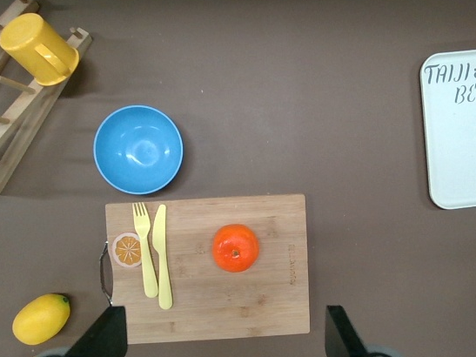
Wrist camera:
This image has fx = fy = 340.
right or left: where does the cutting board at (261, 299) have to go to get to the plate at (137, 149)? left
relative to the plate at (137, 149), is the orange at (234, 243) left or right in the picture? right
Approaching the plate at (137, 149): gripper up or down in frame? up
Picture the gripper moving 0.67 metres forward the way it points: would its fingertips end up past the cutting board at (261, 299)? yep
Starting from the cutting board at (261, 299), which way in the image do you go to reach the orange at (234, 243): up or down? up
